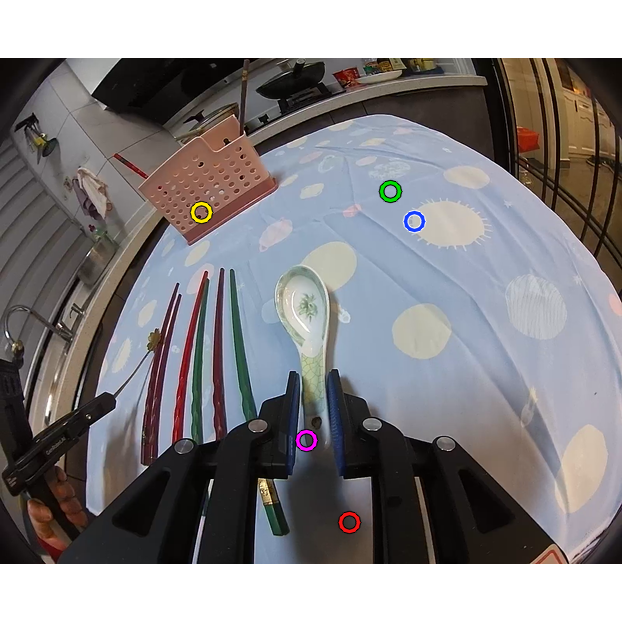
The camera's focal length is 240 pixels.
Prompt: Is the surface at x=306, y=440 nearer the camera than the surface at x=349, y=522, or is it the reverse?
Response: surface at x=349, y=522

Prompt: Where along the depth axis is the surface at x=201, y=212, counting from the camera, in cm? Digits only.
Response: 32.4

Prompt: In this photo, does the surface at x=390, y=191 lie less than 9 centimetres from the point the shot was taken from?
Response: no

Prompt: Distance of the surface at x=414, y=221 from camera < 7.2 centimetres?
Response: no

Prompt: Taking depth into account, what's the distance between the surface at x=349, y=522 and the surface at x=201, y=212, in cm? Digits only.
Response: 40.6

